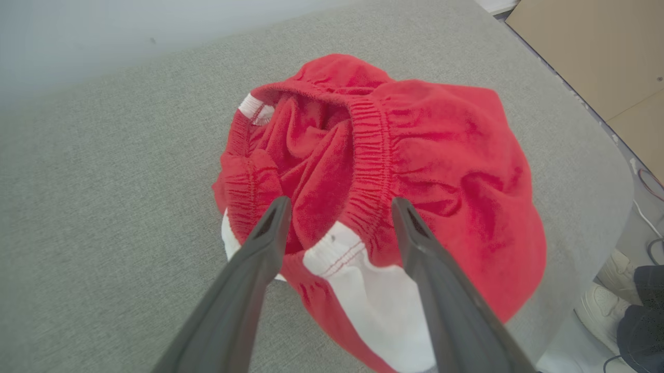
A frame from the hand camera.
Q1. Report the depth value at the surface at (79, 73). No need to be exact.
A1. Depth: 352 millimeters.

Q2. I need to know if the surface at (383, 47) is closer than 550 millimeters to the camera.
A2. yes

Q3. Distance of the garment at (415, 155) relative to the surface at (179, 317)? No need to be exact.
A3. Somewhere around 189 millimeters.

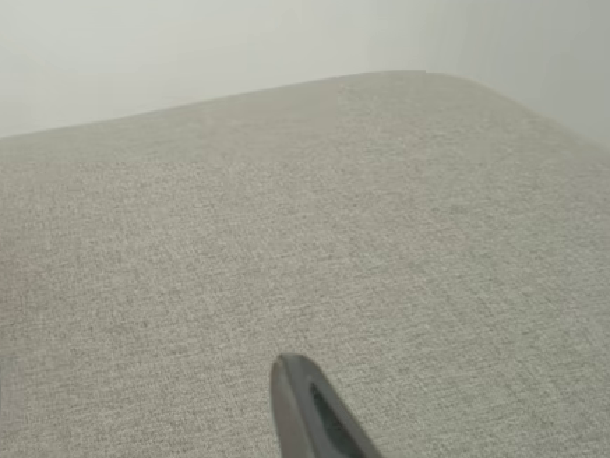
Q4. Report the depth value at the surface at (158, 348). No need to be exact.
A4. Depth: 253 millimeters.

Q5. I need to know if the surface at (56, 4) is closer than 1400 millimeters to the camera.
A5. yes

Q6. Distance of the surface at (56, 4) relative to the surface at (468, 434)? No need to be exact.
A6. Somewhere around 548 millimeters.

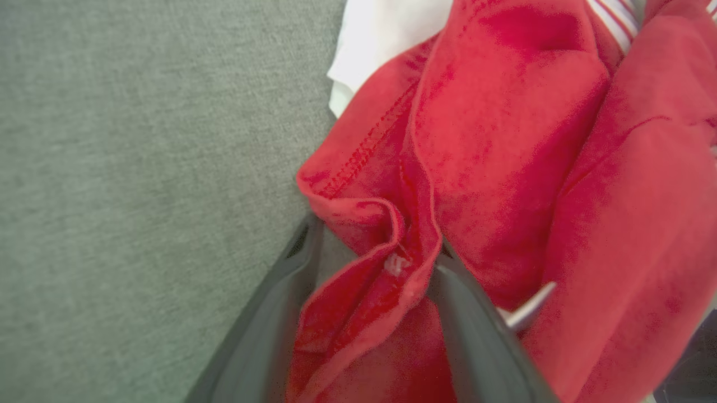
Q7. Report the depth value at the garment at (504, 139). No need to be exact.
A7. Depth: 110 millimeters.

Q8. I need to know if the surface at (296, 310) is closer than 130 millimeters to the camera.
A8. yes

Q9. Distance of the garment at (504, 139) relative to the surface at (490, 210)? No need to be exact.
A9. Somewhere around 30 millimeters.

